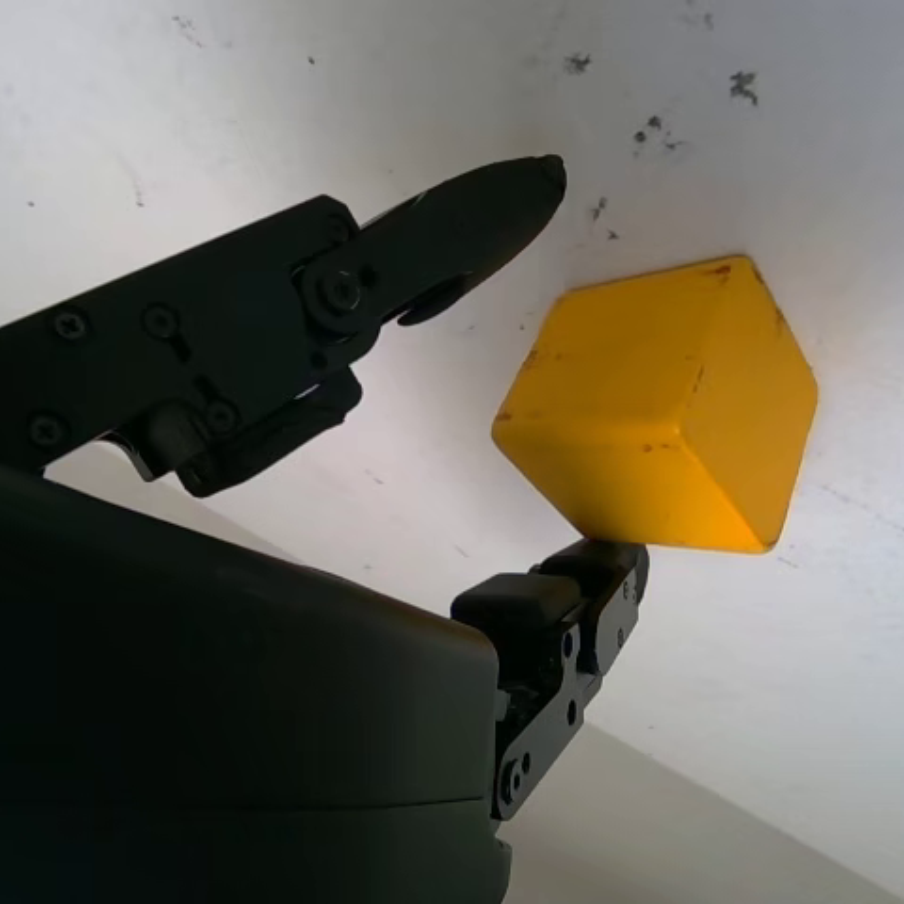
Operator: width of the yellow block?
[A] 70mm
[B] 39mm
Robot: A
Operator: What's the depth to the yellow block?
[A] 86mm
[B] 53mm
[C] 141mm
Robot: C
